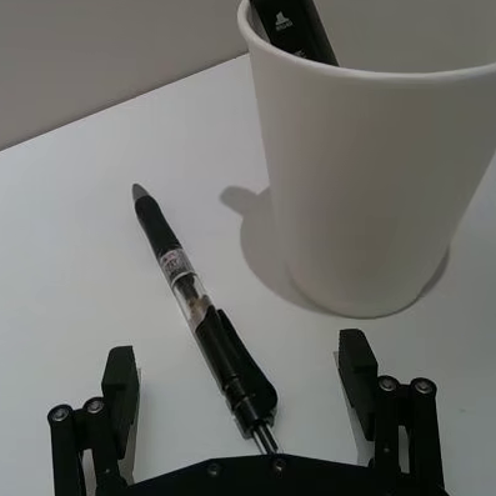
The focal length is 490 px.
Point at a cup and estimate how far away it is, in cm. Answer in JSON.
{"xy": [404, 138], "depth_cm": 12.2}
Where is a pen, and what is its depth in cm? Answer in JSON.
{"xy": [198, 312], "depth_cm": 19.0}
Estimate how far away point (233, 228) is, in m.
0.239
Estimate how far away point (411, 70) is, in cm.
18.7
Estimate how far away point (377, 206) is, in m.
0.143
